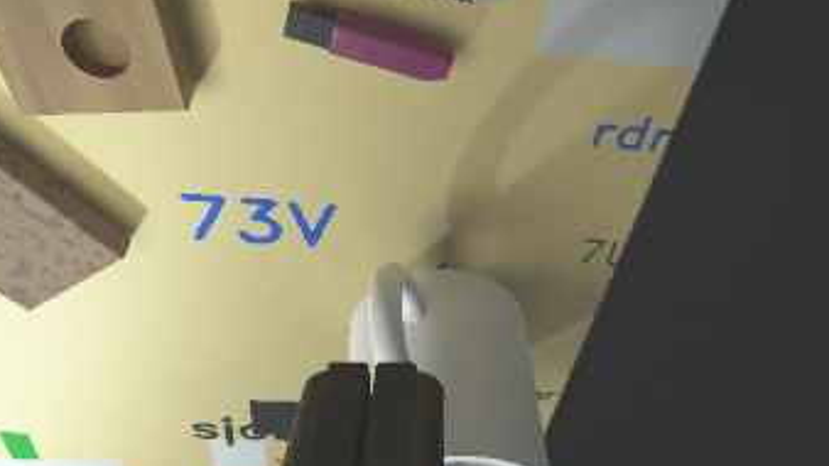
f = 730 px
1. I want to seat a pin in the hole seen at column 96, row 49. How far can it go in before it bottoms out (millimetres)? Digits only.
6
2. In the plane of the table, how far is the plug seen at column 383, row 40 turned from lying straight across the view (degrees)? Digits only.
18
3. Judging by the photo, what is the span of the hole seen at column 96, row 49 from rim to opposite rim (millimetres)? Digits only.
17
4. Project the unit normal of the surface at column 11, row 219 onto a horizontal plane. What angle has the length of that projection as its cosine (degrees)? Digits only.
90
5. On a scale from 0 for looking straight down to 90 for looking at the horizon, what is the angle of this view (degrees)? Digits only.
42
